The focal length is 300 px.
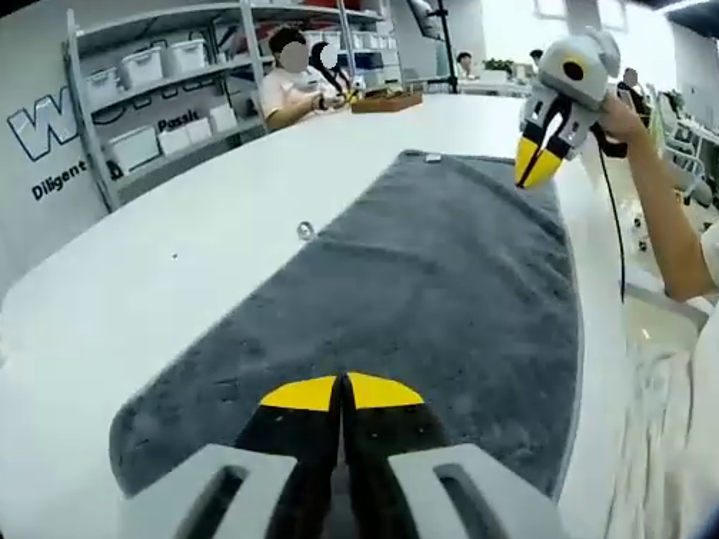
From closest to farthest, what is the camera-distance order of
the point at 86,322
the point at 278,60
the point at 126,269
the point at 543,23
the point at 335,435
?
the point at 335,435
the point at 86,322
the point at 126,269
the point at 278,60
the point at 543,23

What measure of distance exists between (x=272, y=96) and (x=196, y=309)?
5.189 feet

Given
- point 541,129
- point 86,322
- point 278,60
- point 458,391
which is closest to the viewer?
point 458,391

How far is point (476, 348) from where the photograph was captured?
0.229m

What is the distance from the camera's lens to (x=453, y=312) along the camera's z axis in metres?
0.265

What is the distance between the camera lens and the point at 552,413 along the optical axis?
166 millimetres

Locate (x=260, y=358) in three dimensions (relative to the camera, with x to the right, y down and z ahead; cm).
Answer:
(-8.5, 7.9, 24.8)

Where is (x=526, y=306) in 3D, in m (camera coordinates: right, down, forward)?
(0.157, 0.038, 0.252)

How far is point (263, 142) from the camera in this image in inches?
42.24

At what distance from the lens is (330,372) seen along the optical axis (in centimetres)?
23.2

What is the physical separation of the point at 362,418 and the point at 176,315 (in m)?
0.315

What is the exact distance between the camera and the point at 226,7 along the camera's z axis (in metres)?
1.620

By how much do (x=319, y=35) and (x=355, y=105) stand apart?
230.1 cm

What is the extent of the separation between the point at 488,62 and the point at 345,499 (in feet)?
14.254

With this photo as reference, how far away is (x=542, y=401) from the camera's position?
177 mm

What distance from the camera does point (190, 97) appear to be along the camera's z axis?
2226 mm

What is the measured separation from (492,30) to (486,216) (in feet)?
18.613

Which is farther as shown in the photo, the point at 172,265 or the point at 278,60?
the point at 278,60

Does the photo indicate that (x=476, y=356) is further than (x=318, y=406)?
Yes

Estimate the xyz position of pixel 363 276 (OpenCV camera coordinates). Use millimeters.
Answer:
(5, 8, 325)

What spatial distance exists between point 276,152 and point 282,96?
86.9 centimetres

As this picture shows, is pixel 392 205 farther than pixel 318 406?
Yes

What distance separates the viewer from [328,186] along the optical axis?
0.556 metres
